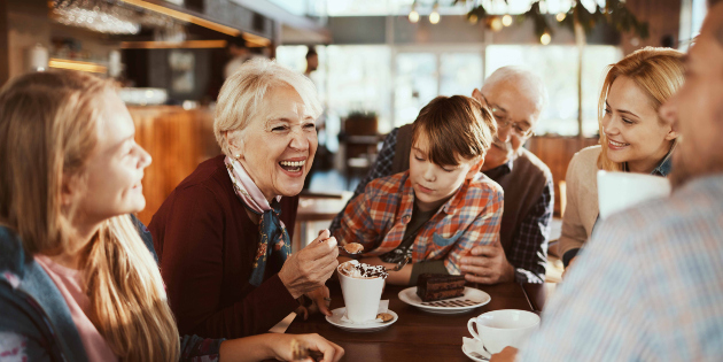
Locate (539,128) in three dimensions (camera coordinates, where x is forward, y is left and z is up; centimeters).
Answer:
(1209, -388, 115)

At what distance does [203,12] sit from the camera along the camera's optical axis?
657 cm

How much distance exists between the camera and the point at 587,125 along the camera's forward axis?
11.9 metres

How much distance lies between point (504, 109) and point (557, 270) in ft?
4.28

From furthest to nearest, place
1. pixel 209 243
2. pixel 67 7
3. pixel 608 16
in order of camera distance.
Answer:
1. pixel 67 7
2. pixel 608 16
3. pixel 209 243

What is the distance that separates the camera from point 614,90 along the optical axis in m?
1.77

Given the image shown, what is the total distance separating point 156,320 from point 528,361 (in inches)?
31.1

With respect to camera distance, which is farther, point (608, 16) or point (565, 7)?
point (565, 7)

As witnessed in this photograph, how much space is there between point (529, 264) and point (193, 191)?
1493 mm

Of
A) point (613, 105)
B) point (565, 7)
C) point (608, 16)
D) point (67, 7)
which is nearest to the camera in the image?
point (613, 105)

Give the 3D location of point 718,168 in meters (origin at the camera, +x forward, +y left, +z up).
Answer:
(0.55, -0.36, 0.01)

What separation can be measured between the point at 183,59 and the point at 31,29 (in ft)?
12.4

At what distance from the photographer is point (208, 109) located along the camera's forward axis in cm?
590

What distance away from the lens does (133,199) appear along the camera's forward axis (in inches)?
39.6

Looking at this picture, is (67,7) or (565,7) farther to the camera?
(565,7)

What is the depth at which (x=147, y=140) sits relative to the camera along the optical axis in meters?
5.09

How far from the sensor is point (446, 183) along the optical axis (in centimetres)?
181

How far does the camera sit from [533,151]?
580 cm

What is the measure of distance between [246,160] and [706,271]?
1.24 metres

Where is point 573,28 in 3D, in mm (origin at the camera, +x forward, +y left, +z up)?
(3205, -1221, 880)

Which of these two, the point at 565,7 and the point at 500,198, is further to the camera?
the point at 565,7

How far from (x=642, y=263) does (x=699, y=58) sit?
8.5 inches

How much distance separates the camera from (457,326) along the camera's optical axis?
1357 millimetres
